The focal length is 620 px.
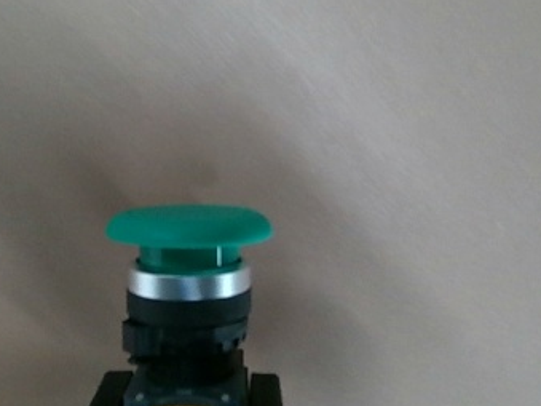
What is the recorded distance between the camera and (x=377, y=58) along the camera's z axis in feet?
0.622

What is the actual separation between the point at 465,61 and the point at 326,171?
0.054 m

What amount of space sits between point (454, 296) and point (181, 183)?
0.096 metres

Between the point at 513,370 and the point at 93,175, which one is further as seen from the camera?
the point at 513,370

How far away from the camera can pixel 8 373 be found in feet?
0.644

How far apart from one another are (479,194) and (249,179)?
0.073 meters

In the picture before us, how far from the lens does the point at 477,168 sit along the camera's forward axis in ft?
0.651

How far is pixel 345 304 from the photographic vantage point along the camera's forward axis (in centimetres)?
20.2

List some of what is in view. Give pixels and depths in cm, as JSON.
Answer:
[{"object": "green cap", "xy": [189, 224], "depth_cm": 13.8}]

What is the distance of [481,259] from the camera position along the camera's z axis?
0.204 meters

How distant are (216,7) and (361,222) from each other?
80 millimetres

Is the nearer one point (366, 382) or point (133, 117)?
point (133, 117)

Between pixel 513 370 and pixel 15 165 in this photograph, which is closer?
pixel 15 165

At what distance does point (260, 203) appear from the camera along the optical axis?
0.637 feet

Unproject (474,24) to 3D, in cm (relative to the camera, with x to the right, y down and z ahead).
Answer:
(6.2, -5.4, 19.0)

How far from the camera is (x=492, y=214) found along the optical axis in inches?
7.93

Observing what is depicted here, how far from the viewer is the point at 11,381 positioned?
0.646ft

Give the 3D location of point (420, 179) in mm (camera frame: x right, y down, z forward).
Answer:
(47, -7, 197)
